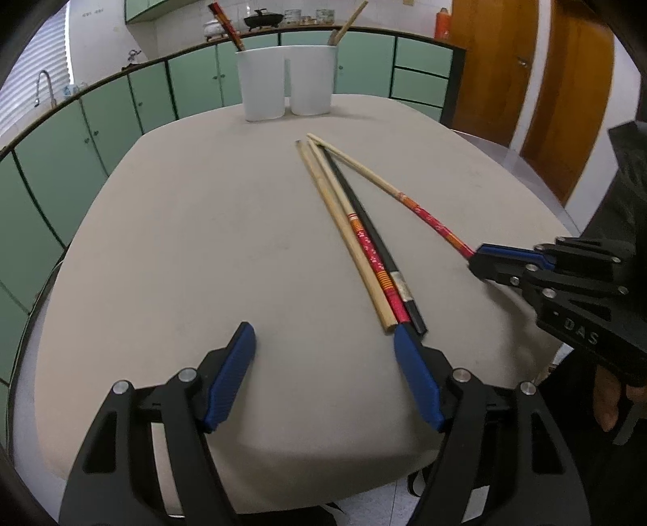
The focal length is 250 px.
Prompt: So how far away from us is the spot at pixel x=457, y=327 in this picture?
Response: 12.3 centimetres.

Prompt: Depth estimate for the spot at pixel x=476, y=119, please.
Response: 170.4 centimetres.

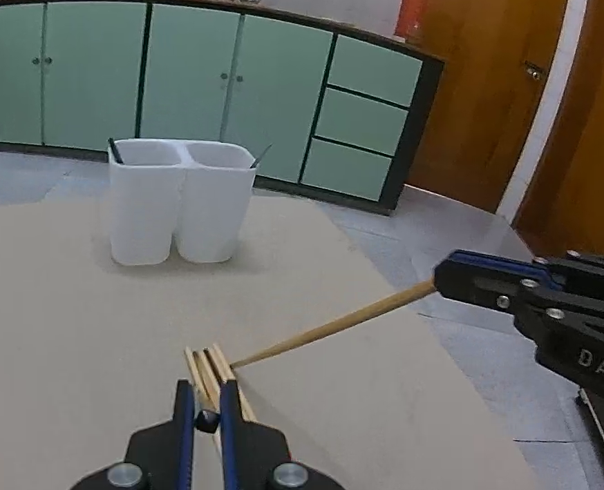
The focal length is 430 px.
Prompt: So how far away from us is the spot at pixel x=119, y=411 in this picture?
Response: 28.1 centimetres.

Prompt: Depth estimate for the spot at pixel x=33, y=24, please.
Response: 136.5 centimetres.

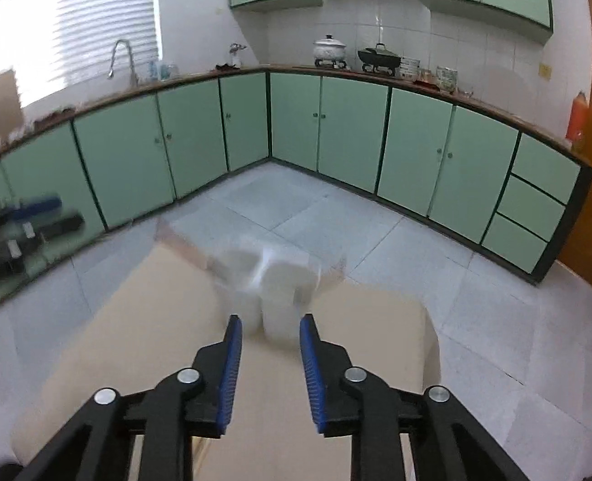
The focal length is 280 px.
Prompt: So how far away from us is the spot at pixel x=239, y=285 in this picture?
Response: 34.8 centimetres.

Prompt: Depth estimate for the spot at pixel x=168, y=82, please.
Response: 130.1 centimetres.

